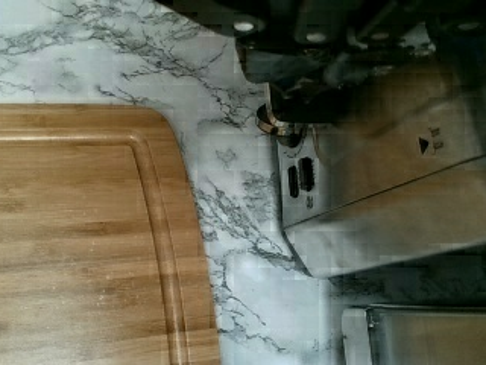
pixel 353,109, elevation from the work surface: 0.11 metres
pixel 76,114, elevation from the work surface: 0.02 metres
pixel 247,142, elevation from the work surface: 0.00 metres
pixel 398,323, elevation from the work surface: 0.08 metres
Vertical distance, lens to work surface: 0.27 metres
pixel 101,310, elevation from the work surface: 0.02 metres
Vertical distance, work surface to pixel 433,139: 0.15 metres
